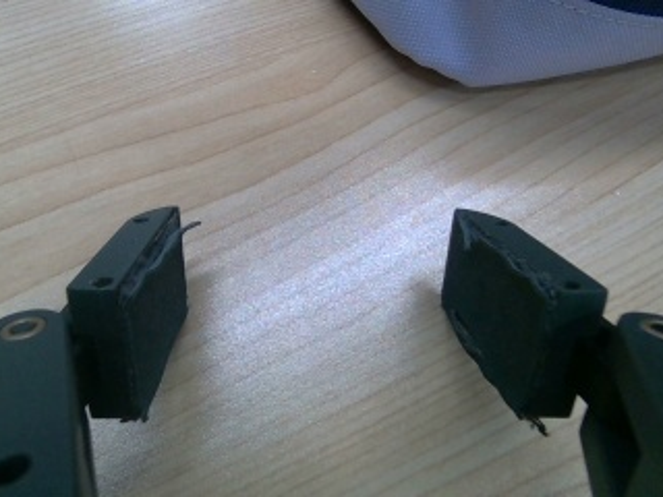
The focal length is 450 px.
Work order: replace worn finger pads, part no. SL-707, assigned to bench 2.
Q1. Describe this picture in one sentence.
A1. Two dark gripper fingers are spread apart over a light wood-grain surface, with part of a pale lavender-grey fabric item at the top right.

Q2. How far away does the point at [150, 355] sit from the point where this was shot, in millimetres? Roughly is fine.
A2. Its depth is about 73 mm.

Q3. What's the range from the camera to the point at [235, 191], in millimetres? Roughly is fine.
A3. That's 118 mm.

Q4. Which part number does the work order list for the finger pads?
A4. The work order lists part number SL-707.

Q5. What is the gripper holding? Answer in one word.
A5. Nothing

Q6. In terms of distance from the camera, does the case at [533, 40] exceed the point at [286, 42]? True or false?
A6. False.

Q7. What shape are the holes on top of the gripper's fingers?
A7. Small and round

